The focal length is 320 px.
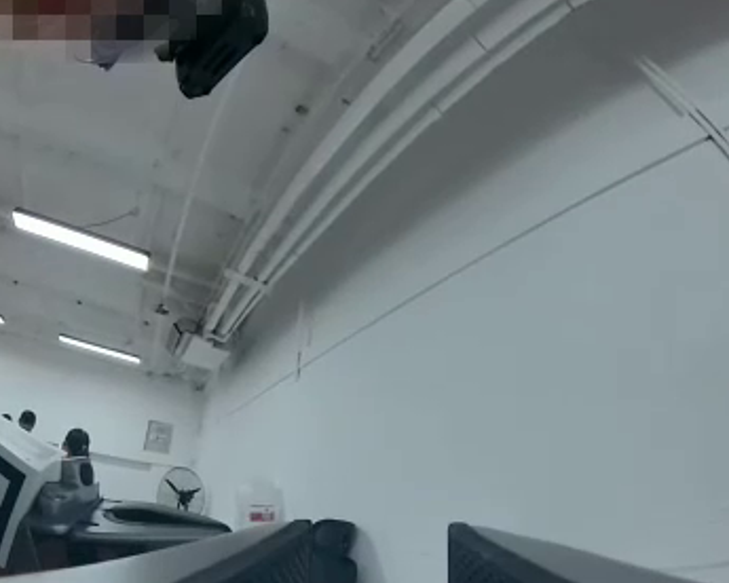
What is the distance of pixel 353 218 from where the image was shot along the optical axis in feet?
7.710

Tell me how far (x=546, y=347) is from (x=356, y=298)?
117.1 centimetres

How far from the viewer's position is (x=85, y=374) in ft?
13.574

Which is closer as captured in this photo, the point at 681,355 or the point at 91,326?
the point at 681,355

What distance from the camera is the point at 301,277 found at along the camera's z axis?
279.9 centimetres

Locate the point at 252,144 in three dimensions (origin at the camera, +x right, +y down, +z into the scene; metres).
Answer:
(-0.811, -1.098, 2.314)

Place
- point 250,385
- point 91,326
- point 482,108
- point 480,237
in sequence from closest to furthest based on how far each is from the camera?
point 480,237
point 482,108
point 250,385
point 91,326

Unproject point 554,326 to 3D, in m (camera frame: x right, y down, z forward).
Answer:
(0.546, 0.080, 0.834)

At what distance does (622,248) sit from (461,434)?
29.14 inches

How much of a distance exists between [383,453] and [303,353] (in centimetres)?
114.3

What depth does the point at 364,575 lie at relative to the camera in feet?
3.058

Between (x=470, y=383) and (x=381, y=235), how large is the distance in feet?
3.732

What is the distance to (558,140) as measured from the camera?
111.4cm

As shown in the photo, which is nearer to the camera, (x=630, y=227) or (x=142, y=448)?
(x=630, y=227)

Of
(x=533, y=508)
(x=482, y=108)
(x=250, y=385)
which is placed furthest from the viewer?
(x=250, y=385)

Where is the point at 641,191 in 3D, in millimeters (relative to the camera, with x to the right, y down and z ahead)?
(789, -341, 768)

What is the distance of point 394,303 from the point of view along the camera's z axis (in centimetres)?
153.2

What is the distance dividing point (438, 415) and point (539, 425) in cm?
37.8

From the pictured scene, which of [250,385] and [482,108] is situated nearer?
[482,108]

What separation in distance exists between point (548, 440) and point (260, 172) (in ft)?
8.419

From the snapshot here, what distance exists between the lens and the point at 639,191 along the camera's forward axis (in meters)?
0.773

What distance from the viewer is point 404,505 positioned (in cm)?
96.2

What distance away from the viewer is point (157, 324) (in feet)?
11.729
